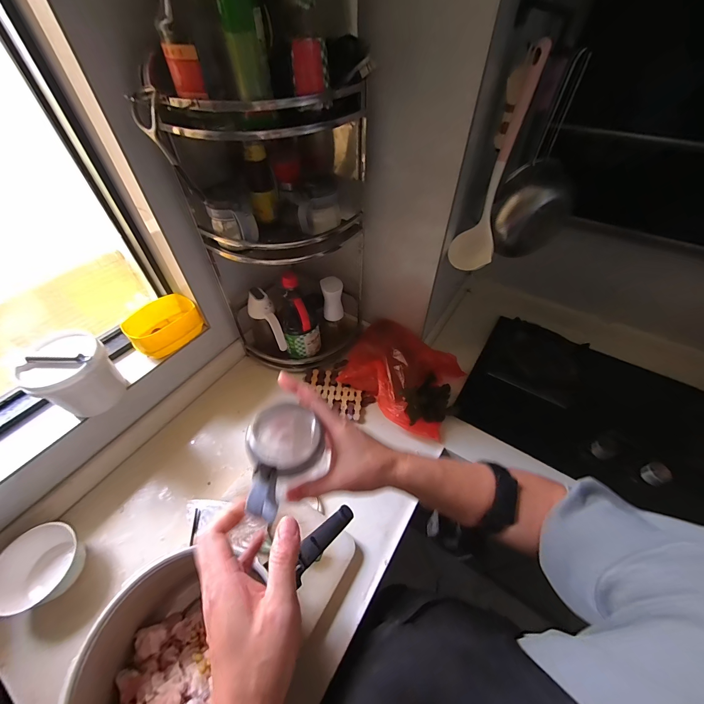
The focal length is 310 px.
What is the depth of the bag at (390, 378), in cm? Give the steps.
Opposite edges: (338, 374), (440, 435)
Actual size ≈ 29.3 cm
Size in the image = √((440 − 338)² + (435 − 374)²) = 119 px
Depth = focal length × actual size / size in the image = 310 × 29.3 / 119 = 76.3 cm
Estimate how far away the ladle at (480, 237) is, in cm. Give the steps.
Opposite edges: (551, 40), (456, 269)
Actual size ≈ 47.7 cm
Size in the image = √((551 − 456)² + (269 − 40)²) = 248 px
Depth = focal length × actual size / size in the image = 310 × 47.7 / 248 = 59.6 cm
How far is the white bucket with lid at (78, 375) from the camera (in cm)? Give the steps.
Opposite edges: (45, 341), (94, 417)
Actual size ≈ 17.2 cm
Size in the image = √((94 − 45)² + (417 − 341)²) = 90 px
Depth = focal length × actual size / size in the image = 310 × 17.2 / 90 = 59.2 cm
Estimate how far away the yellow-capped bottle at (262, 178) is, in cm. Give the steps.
Opposite edges: (251, 143), (270, 223)
Actual size ≈ 16.5 cm
Size in the image = √((270 − 251)² + (223 − 143)²) = 82 px
Depth = focal length × actual size / size in the image = 310 × 16.5 / 82 = 62.4 cm
